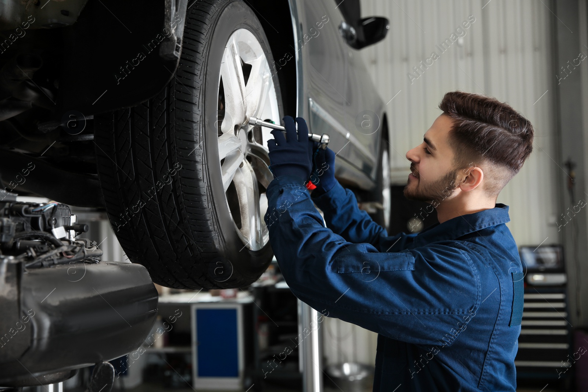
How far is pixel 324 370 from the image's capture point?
4.31m

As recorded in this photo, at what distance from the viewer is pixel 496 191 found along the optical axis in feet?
3.51

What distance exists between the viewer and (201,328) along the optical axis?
398cm

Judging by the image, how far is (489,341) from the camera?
0.92 meters

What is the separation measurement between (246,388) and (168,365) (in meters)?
0.76

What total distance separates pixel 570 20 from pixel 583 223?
199cm

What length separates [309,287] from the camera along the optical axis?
34.4 inches

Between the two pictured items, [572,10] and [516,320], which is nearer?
[516,320]

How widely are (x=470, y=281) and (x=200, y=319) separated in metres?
3.44

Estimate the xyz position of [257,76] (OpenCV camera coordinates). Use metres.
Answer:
(-0.09, -0.28, 1.07)

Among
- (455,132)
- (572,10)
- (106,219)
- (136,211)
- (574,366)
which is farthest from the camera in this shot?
(572,10)

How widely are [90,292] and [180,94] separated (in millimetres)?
383

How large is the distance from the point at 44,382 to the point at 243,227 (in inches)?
19.9

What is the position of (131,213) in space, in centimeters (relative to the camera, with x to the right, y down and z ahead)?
(-32, 3, 89)

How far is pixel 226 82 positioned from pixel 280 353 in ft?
11.1

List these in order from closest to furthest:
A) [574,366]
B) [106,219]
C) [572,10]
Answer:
[106,219], [574,366], [572,10]

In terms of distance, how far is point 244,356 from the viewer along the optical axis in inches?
156

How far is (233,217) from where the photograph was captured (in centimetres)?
108

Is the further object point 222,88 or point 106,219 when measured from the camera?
point 106,219

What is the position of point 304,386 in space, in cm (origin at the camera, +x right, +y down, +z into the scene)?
(8, 136, 330)

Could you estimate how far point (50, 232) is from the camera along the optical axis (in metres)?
0.67

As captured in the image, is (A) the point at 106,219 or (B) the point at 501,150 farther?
(A) the point at 106,219

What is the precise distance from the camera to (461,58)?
15.4 ft
